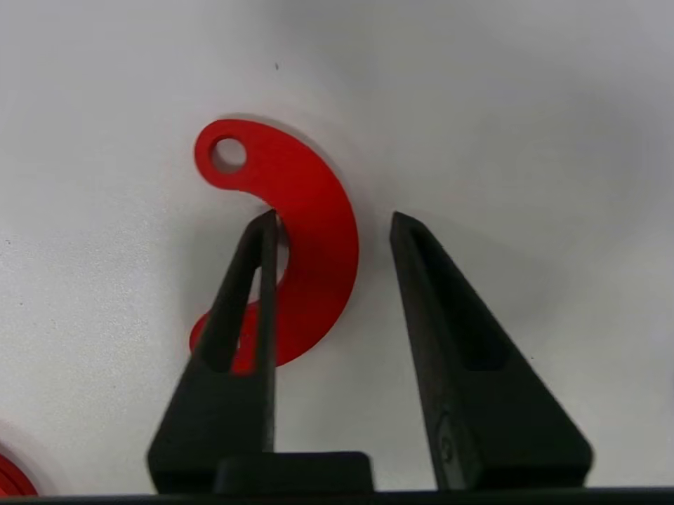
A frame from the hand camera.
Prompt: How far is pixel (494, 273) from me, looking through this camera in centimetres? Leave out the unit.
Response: 13.1

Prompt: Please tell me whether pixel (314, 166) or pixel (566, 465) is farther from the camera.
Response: pixel (314, 166)

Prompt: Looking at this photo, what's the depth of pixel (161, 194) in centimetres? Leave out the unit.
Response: 12.2

